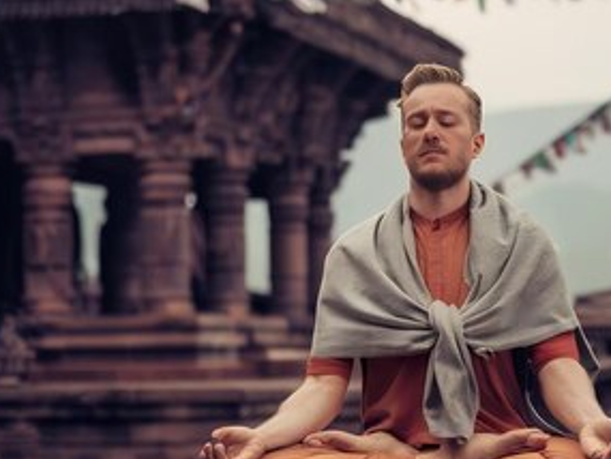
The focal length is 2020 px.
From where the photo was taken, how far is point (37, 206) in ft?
65.6

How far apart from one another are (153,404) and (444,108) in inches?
443

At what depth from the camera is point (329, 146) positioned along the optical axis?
958 inches

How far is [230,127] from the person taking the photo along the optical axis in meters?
20.8

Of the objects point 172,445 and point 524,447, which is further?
point 172,445

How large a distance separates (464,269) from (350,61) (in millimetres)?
16103

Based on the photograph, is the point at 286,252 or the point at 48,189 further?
the point at 286,252

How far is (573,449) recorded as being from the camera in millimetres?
6281

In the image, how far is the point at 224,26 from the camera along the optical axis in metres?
19.4

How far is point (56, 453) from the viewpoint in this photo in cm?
1800

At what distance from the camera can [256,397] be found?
1752 centimetres

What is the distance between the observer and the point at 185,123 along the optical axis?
1968 centimetres

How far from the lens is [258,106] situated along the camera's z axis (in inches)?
843

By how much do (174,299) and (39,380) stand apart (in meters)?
1.49

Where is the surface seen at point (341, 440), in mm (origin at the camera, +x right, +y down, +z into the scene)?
(118, 682, 6539)

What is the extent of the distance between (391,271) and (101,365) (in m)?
12.5

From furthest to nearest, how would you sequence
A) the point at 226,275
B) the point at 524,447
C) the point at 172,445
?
the point at 226,275 > the point at 172,445 > the point at 524,447

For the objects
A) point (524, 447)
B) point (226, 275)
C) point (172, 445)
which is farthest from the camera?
point (226, 275)

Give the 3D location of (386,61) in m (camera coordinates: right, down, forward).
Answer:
(0.95, -1.97, 23.65)

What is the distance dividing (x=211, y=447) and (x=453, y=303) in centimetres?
98

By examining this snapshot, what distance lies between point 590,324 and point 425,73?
39.9 ft

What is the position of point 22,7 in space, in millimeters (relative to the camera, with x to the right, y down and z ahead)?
(-2633, -2070, 19011)

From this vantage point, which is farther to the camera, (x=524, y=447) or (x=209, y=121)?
(x=209, y=121)
